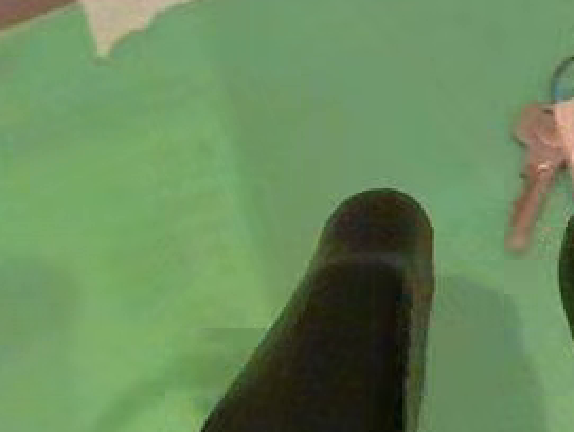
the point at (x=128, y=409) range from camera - 9 in.
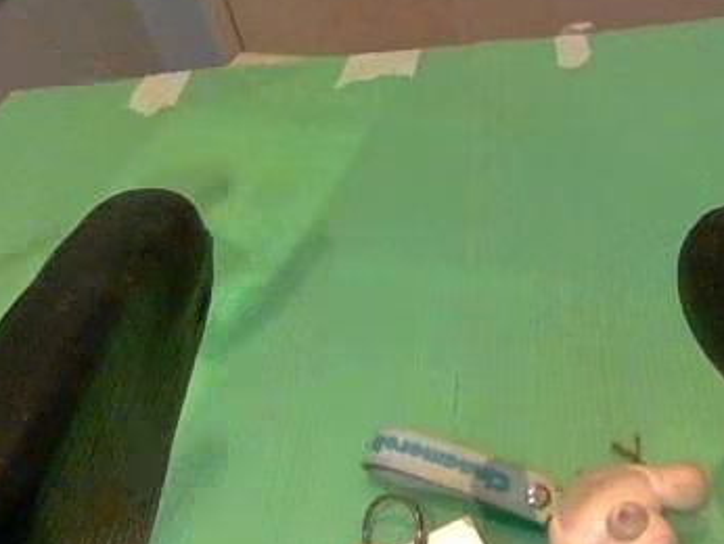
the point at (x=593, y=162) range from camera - 15 in.
